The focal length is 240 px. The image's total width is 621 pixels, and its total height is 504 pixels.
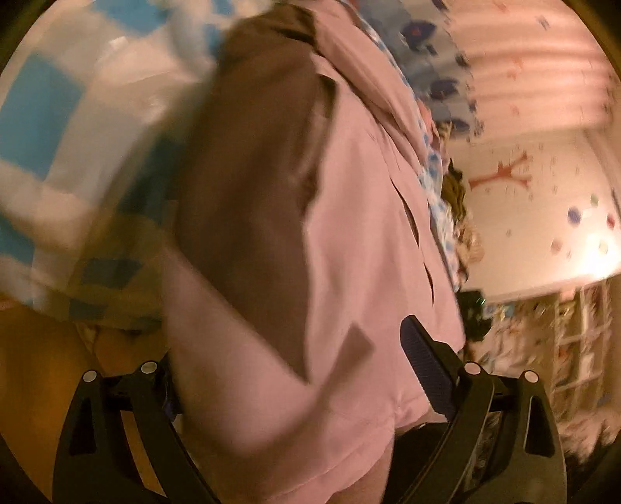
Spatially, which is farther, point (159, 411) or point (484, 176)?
point (484, 176)

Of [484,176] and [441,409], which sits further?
[484,176]

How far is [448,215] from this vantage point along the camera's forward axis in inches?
48.66

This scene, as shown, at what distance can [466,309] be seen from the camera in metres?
0.475

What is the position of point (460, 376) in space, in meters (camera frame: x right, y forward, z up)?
(0.058, 0.068, -0.046)

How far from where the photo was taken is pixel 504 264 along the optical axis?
4.384ft

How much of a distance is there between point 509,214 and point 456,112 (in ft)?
2.881

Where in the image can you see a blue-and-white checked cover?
(43, 105)

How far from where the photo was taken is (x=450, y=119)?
1327 mm

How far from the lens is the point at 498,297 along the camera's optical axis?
1.315 m

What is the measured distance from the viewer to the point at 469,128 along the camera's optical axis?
53.49 inches

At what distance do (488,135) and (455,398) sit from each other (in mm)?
2189

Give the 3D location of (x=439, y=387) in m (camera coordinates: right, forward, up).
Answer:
(0.053, 0.074, -0.053)

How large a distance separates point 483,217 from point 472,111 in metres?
0.840

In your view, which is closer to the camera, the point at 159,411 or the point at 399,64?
the point at 159,411

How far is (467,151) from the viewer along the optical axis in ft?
5.396

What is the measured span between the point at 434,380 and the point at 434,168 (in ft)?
4.645

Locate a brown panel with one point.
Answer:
[259,194]

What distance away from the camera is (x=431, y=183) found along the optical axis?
1.186 m
